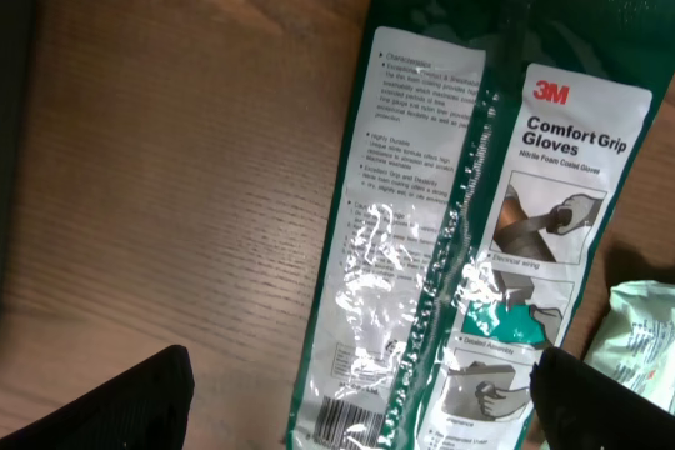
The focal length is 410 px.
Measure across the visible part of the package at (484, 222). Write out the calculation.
Actual span ~ 13.0 cm
Endpoints: (334, 193), (595, 244)
Span in pixels = sqrt((595 - 334)**2 + (244 - 193)**2) = 266 px
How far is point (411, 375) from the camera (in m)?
0.21
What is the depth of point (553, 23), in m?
0.17
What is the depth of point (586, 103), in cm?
18.0
